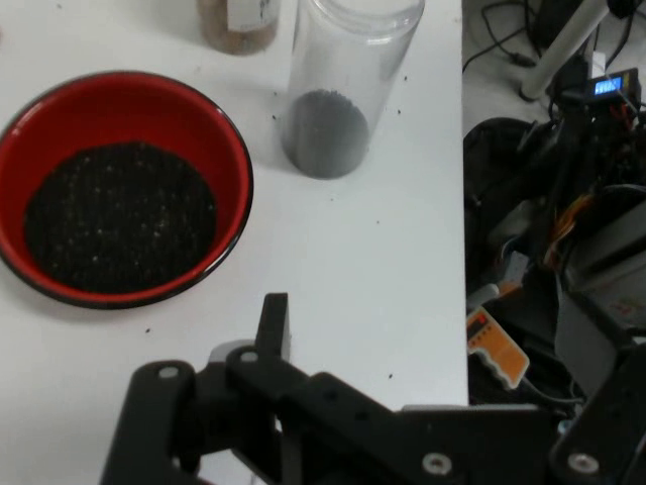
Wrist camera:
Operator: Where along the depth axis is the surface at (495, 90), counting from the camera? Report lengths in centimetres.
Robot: 115.6 centimetres
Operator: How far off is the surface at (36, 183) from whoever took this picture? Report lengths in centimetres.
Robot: 39.5 centimetres
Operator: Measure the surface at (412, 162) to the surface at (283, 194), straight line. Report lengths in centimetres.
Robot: 10.3 centimetres
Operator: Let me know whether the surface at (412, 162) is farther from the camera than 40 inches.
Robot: no
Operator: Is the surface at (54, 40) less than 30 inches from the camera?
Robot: yes
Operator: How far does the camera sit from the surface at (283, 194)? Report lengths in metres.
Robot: 0.447 metres
